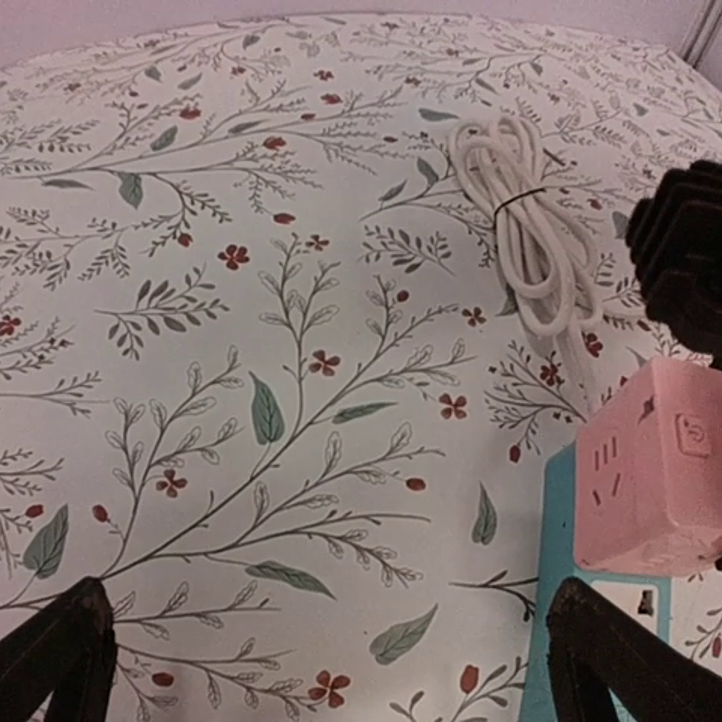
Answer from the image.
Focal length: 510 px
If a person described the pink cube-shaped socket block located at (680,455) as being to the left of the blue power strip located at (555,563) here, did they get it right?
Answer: no
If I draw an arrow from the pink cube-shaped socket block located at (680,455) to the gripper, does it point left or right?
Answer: left
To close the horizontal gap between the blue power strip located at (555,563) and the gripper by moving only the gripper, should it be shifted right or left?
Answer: right
